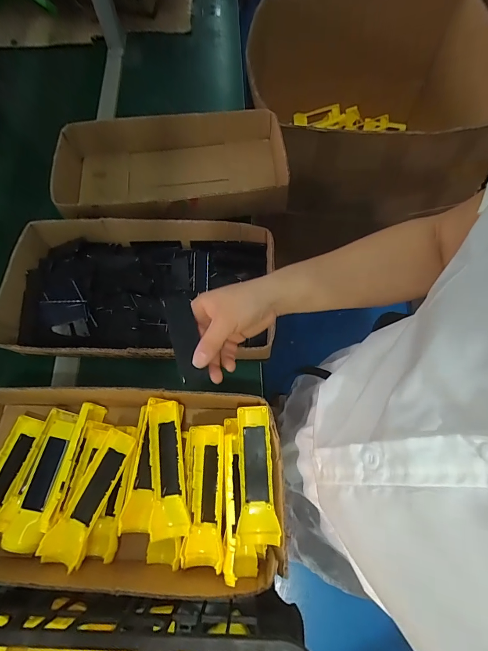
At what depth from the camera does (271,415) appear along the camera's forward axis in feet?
1.485

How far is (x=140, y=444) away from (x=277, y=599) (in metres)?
0.259

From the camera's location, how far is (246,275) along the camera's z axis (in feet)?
1.941

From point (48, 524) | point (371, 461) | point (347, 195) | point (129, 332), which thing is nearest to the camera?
point (371, 461)

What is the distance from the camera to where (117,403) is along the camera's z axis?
51.6 centimetres

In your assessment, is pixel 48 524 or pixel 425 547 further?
pixel 48 524

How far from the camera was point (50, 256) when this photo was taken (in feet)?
1.931

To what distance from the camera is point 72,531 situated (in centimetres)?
43.0

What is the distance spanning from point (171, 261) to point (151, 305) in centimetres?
9.1

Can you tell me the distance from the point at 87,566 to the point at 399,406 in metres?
0.433

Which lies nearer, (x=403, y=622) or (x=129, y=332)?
(x=403, y=622)

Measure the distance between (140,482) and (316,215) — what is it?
0.785m

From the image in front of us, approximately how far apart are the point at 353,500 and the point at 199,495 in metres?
0.269

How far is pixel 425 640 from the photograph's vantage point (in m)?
0.173

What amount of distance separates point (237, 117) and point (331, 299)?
0.535 meters

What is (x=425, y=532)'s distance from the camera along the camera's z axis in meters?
0.183

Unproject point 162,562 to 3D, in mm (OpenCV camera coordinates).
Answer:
(-108, 312, 444)

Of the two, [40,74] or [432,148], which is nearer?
[432,148]

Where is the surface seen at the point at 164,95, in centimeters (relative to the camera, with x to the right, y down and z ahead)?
(-22.1, -64.1, 93.8)

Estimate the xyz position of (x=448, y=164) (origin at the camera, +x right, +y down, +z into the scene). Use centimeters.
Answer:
(47.3, -37.3, 77.8)

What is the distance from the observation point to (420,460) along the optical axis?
19.7 cm

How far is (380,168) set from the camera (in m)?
0.778

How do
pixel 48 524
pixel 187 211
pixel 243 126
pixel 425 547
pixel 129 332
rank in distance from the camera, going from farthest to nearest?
pixel 243 126, pixel 187 211, pixel 129 332, pixel 48 524, pixel 425 547
